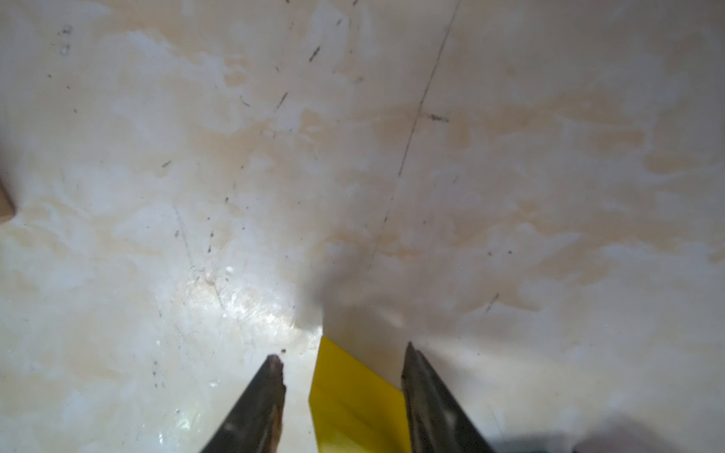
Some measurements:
- Find the depth of pixel 596,311.
- 0.109 metres
- By what amount is pixel 233,332 deeper than pixel 552,15?
- 0.027 metres
- Which is the more distant of pixel 281,98 and pixel 11,311?
- Pixel 11,311
- how far away is pixel 310,352 from the camera in this shot
- 0.114 metres
- i need the depth for pixel 33,165
- 0.095 metres
- What's the straight distance from pixel 552,15 over to pixel 33,165?
- 0.179 metres
- If you measured straight from pixel 11,311 to pixel 310,352 with a ruler, what would you get?
- 0.124 metres
